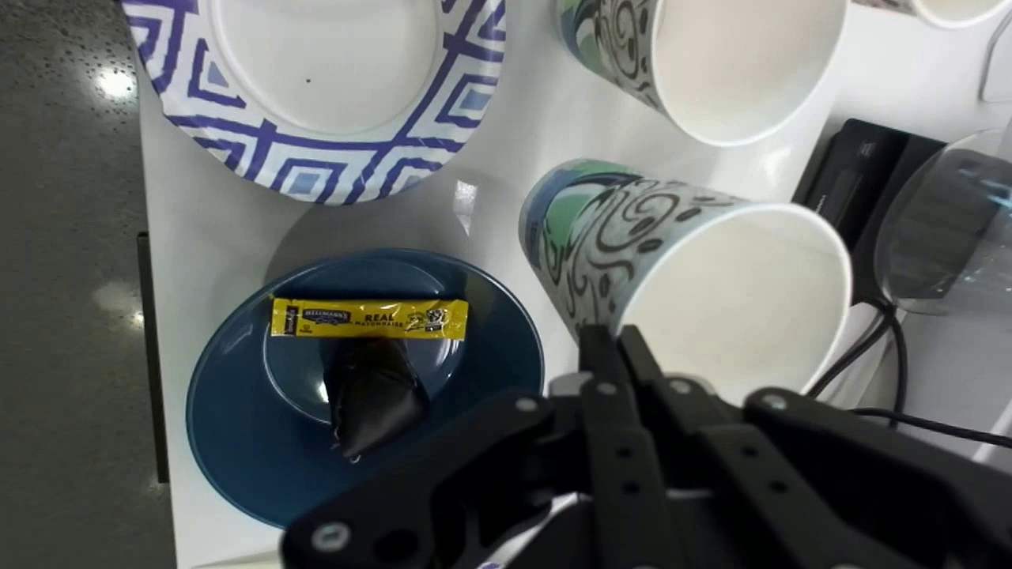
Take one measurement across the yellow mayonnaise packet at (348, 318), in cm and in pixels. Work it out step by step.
Physical size ≈ 10.8 cm
Endpoints: (272, 317), (466, 320)
Size in pixels = √((466 - 272)² + (320 - 317)²) = 194 px
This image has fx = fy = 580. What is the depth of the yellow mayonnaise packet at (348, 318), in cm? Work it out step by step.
Depth = focal length · physical size / size in pixels = 580 · 10.8 / 194 = 32.3 cm
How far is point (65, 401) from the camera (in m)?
1.219
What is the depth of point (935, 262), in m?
0.415
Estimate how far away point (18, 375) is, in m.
1.162
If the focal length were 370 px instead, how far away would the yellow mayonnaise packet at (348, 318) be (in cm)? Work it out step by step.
Depth = focal length · physical size / size in pixels = 370 · 10.8 / 194 = 20.6 cm
